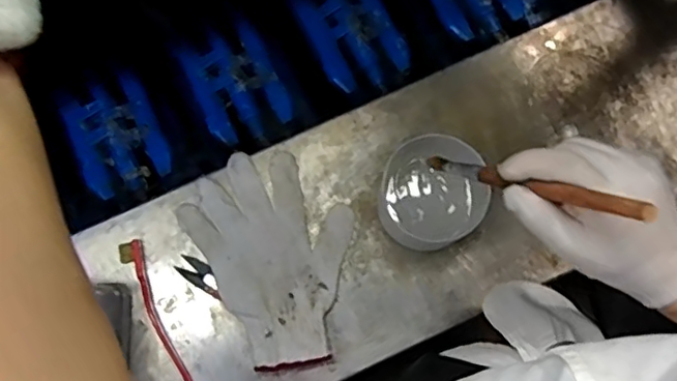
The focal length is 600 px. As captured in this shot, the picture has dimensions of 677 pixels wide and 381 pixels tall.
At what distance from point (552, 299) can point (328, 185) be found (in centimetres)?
23.1

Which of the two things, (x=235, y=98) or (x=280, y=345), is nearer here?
(x=280, y=345)

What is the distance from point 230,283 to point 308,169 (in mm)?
135

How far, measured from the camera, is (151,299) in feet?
1.896

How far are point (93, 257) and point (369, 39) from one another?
36.7 centimetres

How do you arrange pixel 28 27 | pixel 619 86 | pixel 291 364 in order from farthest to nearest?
pixel 619 86, pixel 291 364, pixel 28 27

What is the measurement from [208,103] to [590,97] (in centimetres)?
40.0

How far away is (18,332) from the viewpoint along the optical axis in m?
0.226

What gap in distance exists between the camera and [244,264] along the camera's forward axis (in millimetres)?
569

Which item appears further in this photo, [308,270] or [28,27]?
[308,270]

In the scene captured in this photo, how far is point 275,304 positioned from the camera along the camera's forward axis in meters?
0.558

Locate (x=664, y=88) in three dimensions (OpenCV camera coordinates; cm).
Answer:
(33.3, -10.4, 62.3)

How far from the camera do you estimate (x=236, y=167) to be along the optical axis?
0.590m

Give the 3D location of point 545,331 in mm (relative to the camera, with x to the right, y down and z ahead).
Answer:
(157, 107, 460)

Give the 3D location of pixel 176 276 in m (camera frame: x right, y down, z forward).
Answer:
(-0.156, 0.083, 0.581)

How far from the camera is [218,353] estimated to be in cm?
56.9

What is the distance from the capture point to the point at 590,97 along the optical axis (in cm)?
61.9

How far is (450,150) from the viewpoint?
53.0 cm

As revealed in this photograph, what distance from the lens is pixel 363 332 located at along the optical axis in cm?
57.0

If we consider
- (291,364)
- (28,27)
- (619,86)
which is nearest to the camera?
(28,27)

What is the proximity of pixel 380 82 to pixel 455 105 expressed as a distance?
0.092 m

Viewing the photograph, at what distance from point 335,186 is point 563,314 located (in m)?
0.239
